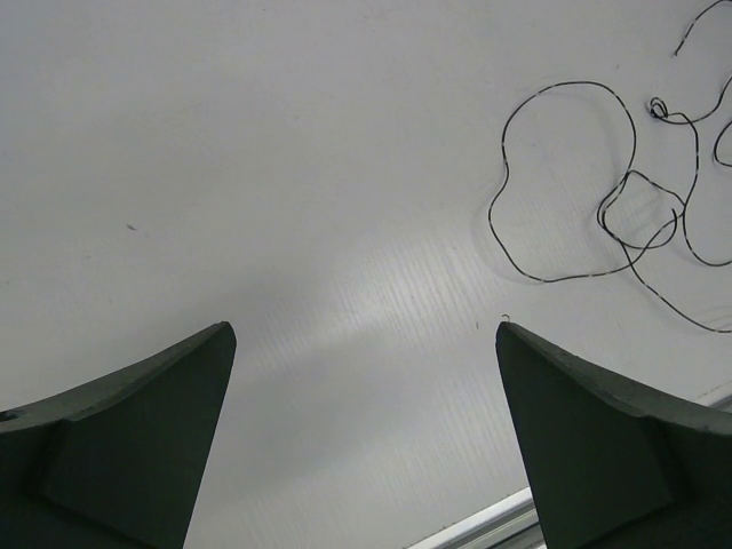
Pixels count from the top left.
**Question:** Let me know whether the spot at pixel column 573, row 183 is farther from the camera than 60 centimeters. Return a boolean.
**Answer:** false

**Question:** What's the camera depth reading for the spot at pixel column 620, row 84? Roughly is fine.
**Answer:** 35 centimeters

**Question:** Give me the range from the camera to the spot at pixel column 279, row 479. Roughly is fine.
**Answer:** 31 centimeters

